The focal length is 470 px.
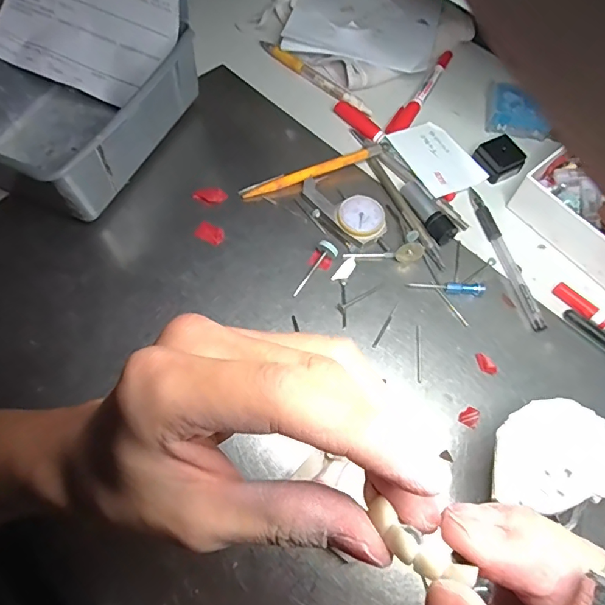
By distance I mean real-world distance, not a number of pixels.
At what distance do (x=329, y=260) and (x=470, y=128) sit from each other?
20.6 cm

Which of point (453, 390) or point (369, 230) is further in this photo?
point (369, 230)

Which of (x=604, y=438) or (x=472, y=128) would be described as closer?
(x=604, y=438)

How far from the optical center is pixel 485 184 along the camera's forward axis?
41.3cm

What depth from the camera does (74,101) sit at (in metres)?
0.441

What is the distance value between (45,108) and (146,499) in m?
0.426

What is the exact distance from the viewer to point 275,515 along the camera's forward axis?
13.2 centimetres

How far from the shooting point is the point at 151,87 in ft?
1.154

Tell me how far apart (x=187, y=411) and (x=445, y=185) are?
0.342m

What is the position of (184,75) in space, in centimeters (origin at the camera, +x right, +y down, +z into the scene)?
(-10.0, -19.3, 39.9)

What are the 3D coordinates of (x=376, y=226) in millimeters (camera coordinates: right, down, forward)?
(59, -61, 375)

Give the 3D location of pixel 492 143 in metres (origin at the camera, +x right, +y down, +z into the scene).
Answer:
(0.166, -0.139, 0.410)

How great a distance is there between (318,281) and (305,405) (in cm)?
24.9

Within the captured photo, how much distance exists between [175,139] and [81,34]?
0.115 m

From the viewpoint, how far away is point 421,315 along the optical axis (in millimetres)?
352

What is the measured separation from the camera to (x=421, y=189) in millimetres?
396

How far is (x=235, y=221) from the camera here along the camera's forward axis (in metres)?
0.380

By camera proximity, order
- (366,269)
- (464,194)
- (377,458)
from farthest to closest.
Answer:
1. (464,194)
2. (366,269)
3. (377,458)

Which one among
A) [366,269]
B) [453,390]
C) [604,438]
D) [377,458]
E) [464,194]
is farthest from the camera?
[464,194]

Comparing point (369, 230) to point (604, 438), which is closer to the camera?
point (604, 438)

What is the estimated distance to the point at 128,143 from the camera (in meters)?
0.359

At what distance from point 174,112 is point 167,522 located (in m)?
0.358

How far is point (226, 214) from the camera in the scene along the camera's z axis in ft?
1.258
